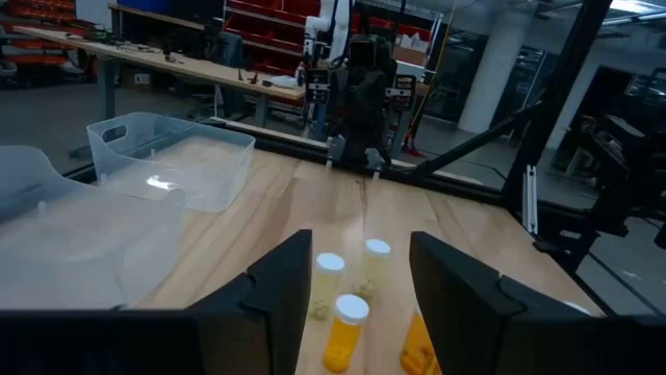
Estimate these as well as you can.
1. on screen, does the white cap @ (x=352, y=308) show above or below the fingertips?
Below.
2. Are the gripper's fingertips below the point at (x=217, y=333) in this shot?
No.
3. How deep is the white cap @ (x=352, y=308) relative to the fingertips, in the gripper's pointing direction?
Approx. 120 mm.
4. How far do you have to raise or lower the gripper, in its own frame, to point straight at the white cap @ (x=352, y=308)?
121 mm down.
